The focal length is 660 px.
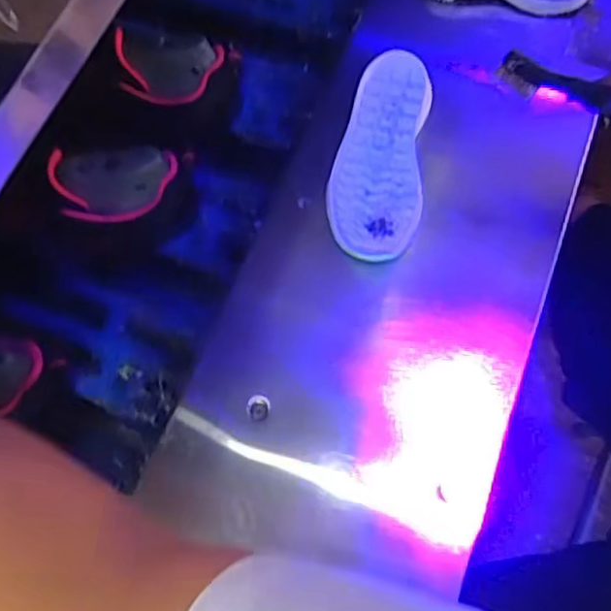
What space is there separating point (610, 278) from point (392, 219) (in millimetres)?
289

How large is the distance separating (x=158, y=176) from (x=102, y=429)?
0.221 metres

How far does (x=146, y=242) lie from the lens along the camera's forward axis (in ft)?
2.003

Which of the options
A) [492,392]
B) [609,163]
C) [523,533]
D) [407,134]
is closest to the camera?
[492,392]

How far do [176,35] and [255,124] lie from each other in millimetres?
119

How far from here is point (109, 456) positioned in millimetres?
578

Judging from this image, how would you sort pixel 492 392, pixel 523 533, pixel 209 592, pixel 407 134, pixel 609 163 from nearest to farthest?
pixel 209 592 < pixel 492 392 < pixel 407 134 < pixel 609 163 < pixel 523 533

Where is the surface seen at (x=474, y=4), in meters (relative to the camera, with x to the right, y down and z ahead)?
(0.170, -0.304, 0.636)

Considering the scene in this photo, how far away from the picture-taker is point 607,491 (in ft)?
3.863

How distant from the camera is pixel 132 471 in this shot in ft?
1.870

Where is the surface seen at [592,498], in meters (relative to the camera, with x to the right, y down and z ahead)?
(0.493, 0.325, 1.179)

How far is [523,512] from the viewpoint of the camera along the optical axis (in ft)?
3.884

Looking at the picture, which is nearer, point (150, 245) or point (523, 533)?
point (150, 245)

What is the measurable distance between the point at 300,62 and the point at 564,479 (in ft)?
2.898

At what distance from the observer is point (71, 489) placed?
0.278m

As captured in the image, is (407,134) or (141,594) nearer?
(141,594)

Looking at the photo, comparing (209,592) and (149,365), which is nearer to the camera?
(209,592)

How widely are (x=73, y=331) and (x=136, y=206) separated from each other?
129 millimetres

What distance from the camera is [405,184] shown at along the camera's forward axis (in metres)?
0.565

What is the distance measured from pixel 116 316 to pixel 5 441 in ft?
0.982

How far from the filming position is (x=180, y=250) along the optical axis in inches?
24.32

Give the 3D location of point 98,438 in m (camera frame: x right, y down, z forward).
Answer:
(-0.176, 0.110, 0.584)

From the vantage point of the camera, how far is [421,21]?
0.700m
